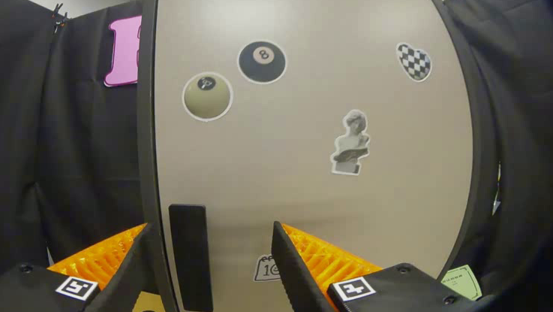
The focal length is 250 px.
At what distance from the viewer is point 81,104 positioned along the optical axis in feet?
2.262

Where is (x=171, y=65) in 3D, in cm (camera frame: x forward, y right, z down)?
(20.1, -9.9, -10.0)

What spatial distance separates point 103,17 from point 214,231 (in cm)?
115.8

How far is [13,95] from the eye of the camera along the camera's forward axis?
18.22 inches

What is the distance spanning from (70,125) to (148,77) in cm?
81.4

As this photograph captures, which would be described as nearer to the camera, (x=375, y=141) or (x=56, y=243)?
(x=375, y=141)

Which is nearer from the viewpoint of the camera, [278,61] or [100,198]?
[278,61]

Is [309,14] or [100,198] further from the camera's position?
[100,198]

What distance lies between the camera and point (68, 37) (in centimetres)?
65.5

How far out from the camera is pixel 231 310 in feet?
0.744

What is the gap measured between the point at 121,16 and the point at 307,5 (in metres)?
1.014

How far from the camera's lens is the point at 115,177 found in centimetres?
73.5

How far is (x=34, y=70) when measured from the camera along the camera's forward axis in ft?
1.831

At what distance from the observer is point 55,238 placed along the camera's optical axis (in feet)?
2.084

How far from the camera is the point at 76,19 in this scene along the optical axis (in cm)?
66.2

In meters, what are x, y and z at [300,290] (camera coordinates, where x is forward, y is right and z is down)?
(0.098, 0.016, 0.072)

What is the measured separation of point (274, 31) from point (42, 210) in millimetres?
1101

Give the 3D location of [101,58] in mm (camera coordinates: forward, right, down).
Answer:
(712, -697, -446)

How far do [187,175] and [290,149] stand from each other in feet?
0.321

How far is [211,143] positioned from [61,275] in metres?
0.173

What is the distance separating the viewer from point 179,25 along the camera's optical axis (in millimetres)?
198
